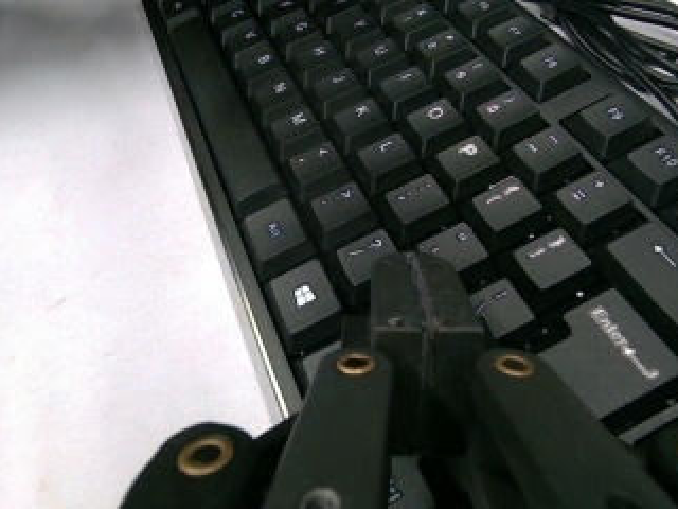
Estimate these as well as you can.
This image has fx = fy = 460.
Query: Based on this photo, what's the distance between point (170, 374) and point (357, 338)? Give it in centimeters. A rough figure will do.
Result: Looks like 8 cm.
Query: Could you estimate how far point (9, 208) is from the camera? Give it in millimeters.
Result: The depth is 188 mm.
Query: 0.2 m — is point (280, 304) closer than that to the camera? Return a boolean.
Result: True
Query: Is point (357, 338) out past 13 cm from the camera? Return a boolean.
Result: False
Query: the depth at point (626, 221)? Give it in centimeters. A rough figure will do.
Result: The camera is 11 cm from point (626, 221).
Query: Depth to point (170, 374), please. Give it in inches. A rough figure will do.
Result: 5 in from the camera.
